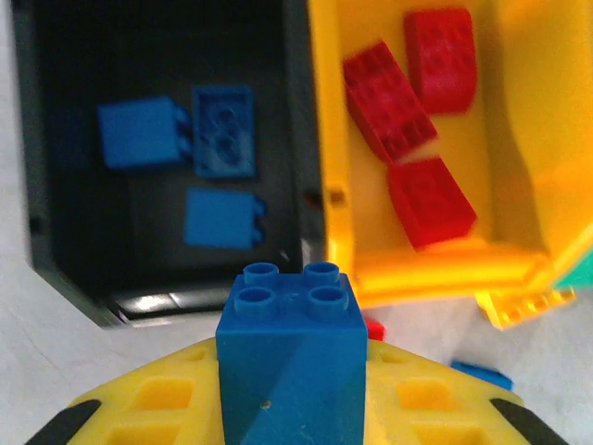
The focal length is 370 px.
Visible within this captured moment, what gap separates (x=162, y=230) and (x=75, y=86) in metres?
0.088

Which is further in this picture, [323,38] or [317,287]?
[323,38]

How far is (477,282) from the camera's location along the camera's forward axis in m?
0.188

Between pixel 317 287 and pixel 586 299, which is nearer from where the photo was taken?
pixel 317 287

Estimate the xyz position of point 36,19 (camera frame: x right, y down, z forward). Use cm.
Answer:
(-10.4, -8.3, 14.8)

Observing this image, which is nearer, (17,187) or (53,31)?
(53,31)

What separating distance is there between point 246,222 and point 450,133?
13.4cm

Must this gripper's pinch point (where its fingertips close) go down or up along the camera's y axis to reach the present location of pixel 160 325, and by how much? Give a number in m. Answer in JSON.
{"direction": "down", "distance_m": 0.028}

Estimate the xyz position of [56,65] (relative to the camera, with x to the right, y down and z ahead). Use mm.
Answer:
(-103, -70, 159)

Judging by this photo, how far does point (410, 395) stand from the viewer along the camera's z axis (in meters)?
0.068

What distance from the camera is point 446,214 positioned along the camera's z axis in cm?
19.6

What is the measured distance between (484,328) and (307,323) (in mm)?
198

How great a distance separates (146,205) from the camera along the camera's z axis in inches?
8.66

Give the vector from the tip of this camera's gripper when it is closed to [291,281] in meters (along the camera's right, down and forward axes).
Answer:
(-0.001, -0.021, -0.002)

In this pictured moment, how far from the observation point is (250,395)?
0.073 meters

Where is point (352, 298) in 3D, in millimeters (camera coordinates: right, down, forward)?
(14, 17, 82)

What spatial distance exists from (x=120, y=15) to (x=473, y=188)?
224mm

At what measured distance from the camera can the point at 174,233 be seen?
0.220 m

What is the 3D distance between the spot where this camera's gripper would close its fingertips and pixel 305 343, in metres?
0.026

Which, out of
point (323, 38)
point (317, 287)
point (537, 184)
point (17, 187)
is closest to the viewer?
point (317, 287)

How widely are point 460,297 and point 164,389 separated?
0.670ft

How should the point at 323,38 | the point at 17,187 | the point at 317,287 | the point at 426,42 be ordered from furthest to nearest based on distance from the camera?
1. the point at 17,187
2. the point at 426,42
3. the point at 323,38
4. the point at 317,287

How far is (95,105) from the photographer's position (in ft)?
0.619

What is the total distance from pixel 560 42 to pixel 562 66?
0.035 feet

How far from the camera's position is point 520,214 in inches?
7.73

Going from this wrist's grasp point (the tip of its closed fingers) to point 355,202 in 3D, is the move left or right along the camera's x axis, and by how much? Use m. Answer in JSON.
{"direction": "right", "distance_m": 0.038}

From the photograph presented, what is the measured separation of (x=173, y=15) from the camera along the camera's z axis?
0.654 ft
